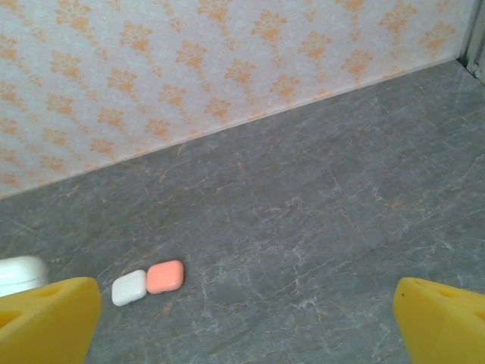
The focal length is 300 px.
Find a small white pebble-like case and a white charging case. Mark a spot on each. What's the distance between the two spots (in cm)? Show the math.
Small white pebble-like case: pixel (129, 288), depth ≈ 45.4 cm
White charging case: pixel (23, 273), depth ≈ 20.4 cm
Difference across the image ≈ 10.6 cm
Depth difference = 45.4 - 20.4 = 25.0 cm
Straight-line distance = sqrt(difference across the image^2 + depth difference^2) = sqrt(10.6^2 + 25.0^2) = 27.2 cm
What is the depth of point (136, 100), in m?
0.588
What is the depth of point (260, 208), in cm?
48.4
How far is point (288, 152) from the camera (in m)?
0.534
